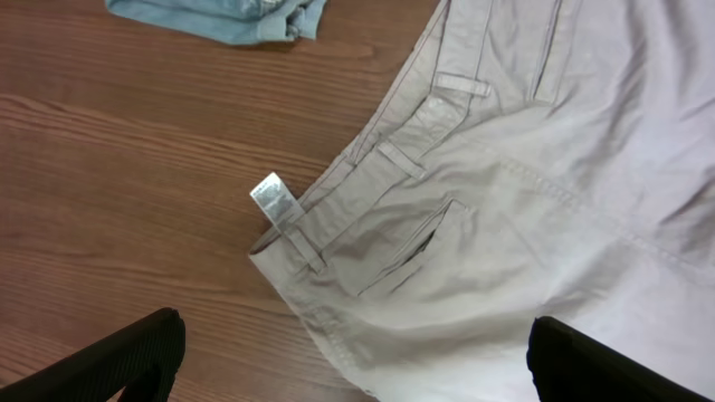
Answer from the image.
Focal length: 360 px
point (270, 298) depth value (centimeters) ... 39.9
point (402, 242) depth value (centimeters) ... 37.3
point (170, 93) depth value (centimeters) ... 39.8
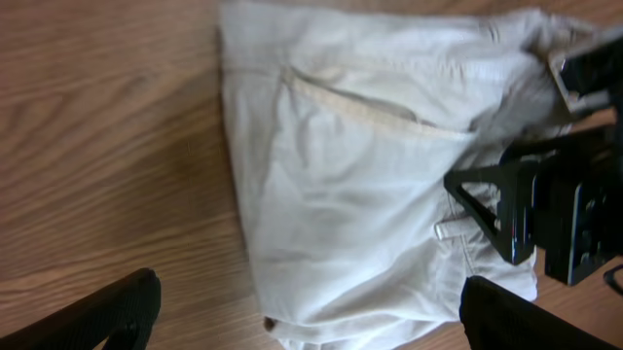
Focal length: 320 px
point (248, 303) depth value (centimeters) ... 28.6
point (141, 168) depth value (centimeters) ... 24.3
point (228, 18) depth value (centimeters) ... 22.5
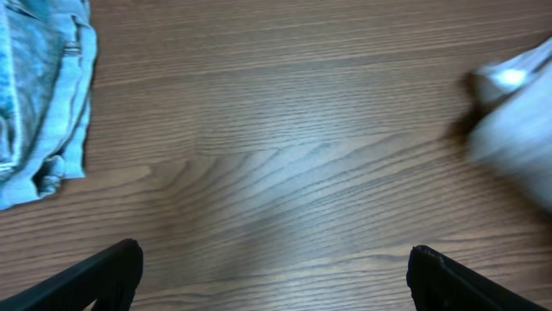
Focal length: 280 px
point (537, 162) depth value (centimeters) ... 30.4
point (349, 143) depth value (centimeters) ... 30.3
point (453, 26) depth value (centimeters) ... 33.0
